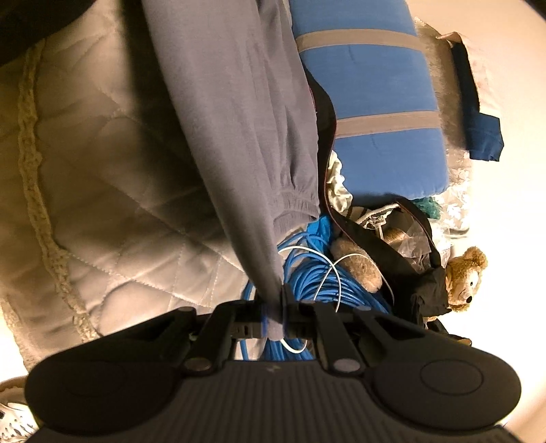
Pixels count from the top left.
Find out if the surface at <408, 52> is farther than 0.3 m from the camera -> Yes.
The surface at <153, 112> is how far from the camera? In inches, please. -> About 5.6 in.
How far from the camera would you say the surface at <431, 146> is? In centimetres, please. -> About 49.5 cm.
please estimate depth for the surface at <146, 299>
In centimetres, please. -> About 15.1 cm.
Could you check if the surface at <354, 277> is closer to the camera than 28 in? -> Yes.
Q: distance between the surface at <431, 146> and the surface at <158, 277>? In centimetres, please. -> About 61.7 cm.
